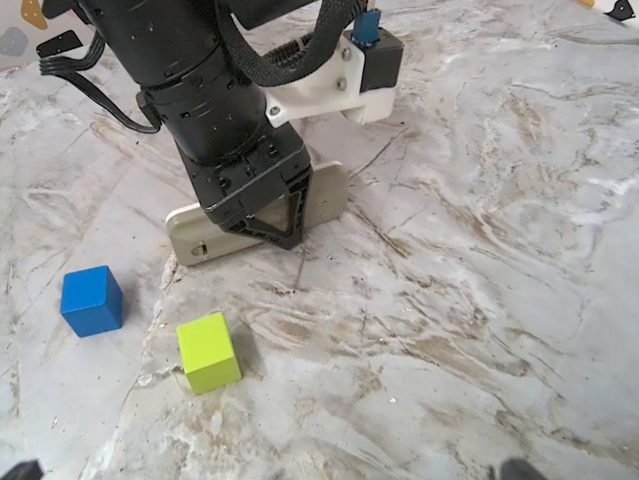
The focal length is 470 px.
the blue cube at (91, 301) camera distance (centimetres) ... 29.8
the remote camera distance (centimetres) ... 33.2
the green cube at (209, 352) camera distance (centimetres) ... 26.8
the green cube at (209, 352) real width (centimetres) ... 3.0
